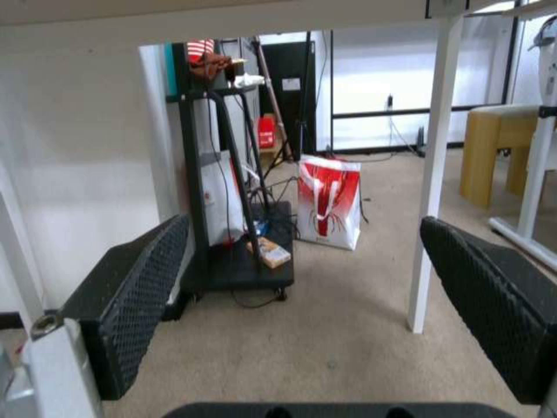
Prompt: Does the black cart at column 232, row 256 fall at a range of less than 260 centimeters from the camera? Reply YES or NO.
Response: YES

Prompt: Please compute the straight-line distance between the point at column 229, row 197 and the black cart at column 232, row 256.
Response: Best guess: 18.5 centimeters.

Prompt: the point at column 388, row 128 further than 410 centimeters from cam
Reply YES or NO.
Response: NO

